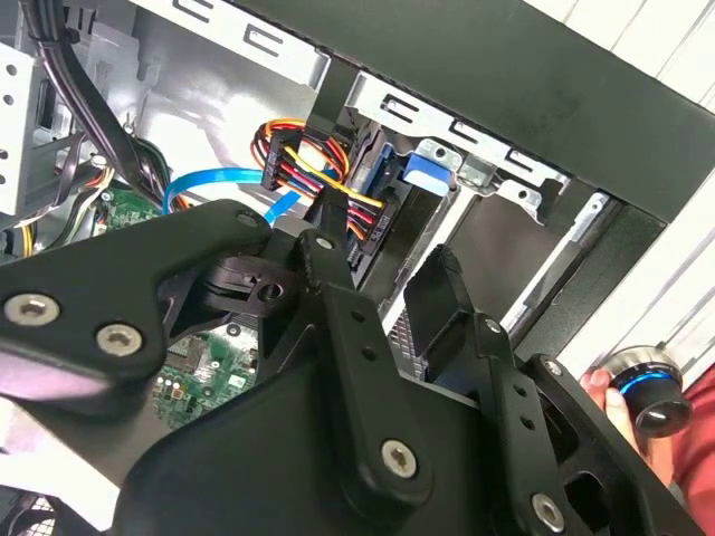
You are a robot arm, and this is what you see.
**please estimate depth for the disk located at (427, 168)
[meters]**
0.162 m.

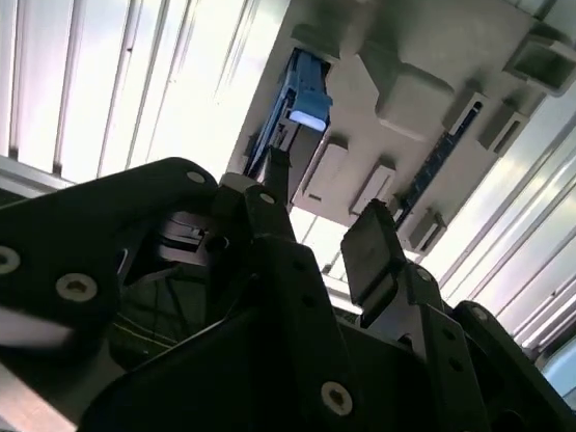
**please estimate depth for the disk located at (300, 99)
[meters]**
0.185 m.

